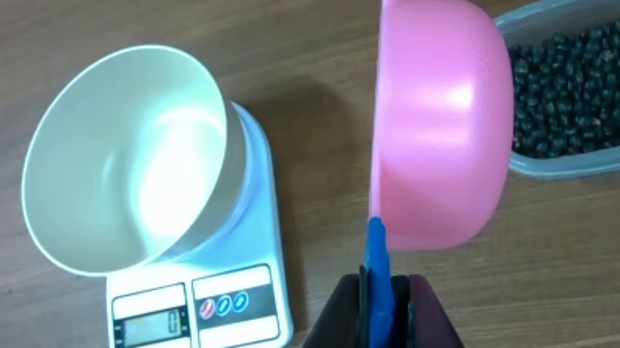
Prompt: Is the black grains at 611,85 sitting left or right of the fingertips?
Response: right

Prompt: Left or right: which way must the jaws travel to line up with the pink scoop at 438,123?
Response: right

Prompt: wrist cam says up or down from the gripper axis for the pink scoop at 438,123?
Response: up

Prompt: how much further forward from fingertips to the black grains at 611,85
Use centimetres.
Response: 24.8 centimeters

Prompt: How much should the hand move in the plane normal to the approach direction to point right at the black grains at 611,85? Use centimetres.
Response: right 15.0 centimeters; down 5.3 centimeters

